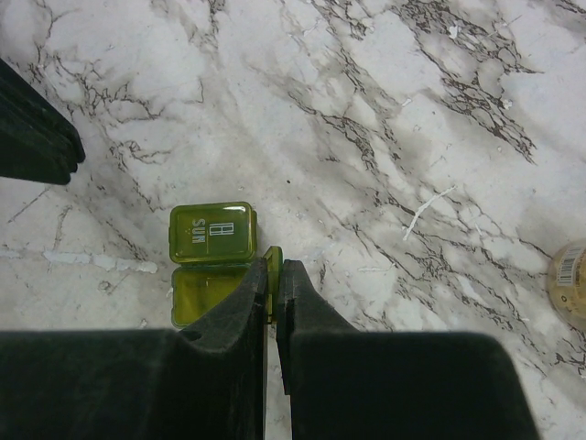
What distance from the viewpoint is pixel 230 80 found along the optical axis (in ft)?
0.698

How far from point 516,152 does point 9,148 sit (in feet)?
0.753

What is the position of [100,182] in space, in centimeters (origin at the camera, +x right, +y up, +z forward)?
(-10.9, 2.2, 20.1)

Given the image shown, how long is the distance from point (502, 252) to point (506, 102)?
0.089 m

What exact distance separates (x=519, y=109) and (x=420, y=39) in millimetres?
71

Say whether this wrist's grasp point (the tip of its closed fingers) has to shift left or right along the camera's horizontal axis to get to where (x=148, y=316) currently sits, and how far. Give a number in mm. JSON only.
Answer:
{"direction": "left", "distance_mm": 69}

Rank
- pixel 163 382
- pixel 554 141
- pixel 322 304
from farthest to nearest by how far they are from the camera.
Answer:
pixel 554 141 > pixel 322 304 > pixel 163 382

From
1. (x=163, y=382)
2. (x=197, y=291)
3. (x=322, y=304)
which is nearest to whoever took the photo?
(x=163, y=382)

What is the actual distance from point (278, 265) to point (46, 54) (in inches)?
7.99

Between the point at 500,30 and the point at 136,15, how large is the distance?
225mm

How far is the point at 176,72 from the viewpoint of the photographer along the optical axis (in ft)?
0.701

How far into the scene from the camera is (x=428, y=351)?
0.034 m

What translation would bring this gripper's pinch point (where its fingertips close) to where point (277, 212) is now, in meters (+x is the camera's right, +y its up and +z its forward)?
(-0.002, 0.023, 0.048)

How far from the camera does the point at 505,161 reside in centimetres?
20.2

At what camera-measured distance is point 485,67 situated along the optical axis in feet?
0.701

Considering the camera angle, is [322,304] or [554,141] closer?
[322,304]

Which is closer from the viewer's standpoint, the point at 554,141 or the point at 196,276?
the point at 196,276

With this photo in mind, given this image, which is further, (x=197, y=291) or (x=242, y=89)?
(x=242, y=89)

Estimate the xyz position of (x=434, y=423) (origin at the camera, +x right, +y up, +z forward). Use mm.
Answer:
(12, -17, 30)

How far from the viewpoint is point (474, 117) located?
0.208m

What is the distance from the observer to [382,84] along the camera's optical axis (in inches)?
8.34

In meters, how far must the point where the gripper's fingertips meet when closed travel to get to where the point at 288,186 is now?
0.063

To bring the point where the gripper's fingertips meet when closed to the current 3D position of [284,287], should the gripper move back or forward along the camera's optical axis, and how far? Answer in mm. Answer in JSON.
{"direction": "back", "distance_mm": 40}

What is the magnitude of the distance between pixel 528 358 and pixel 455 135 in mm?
125

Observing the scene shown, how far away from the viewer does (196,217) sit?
0.172m

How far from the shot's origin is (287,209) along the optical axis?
0.198 meters

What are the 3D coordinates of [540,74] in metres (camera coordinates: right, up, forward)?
(0.147, 0.088, 0.213)
